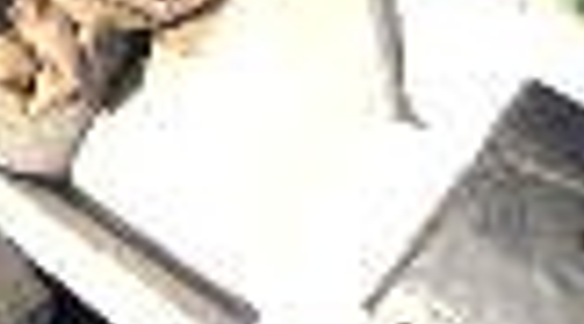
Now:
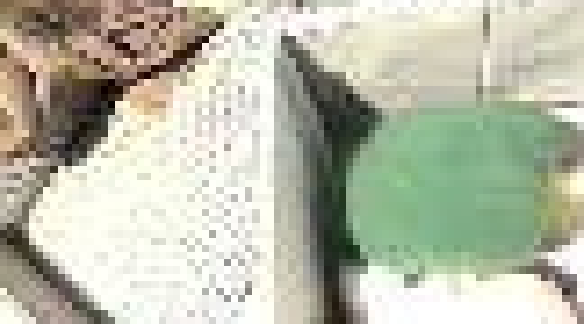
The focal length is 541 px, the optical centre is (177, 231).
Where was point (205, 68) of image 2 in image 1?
[236, 11]
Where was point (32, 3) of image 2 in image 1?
out of view
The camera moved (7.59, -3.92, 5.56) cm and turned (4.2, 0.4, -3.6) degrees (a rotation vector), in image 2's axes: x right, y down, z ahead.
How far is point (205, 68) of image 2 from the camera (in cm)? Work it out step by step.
Match in image 1: (236, 11)
Lens distortion: too large to triangulate
Estimated depth ≈ 88.8 cm
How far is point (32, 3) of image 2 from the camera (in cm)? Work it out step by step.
Match in image 1: out of view, so can't triangulate
Estimated depth ≈ 77.8 cm
